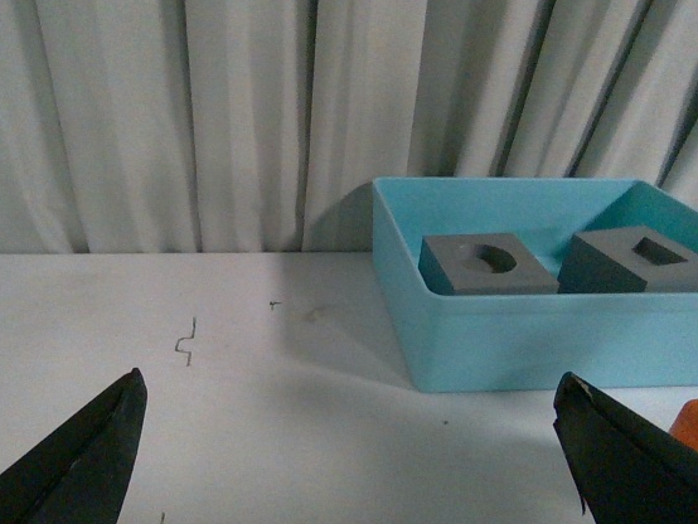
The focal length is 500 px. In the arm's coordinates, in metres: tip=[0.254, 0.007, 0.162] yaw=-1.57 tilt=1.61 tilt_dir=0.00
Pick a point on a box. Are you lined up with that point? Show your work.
Box: at (497, 340)
Going straight down, the gripper lands: below the image
Error right in the image ≈ 0.153 m
Error up in the image ≈ 0.233 m
Image right, in the arm's axes = (cos(yaw), sin(yaw)) = (cos(-1.57), sin(-1.57)) = (0.001, -1.000)
Image up, in the arm's axes = (-sin(yaw), cos(yaw)) = (1.000, 0.001)
Move = error right × image right + error up × image up = 0.153 × (0.001, -1.000) + 0.233 × (1.000, 0.001) = (0.233, -0.153) m
Goal = tip + move = (0.254, 0.007) + (0.233, -0.153) = (0.487, -0.146) m
Length of the move = √(0.233² + (-0.153)²) = 0.279 m
Lined up (within 0.02 m)? 0.279 ≥ 0.02, so no
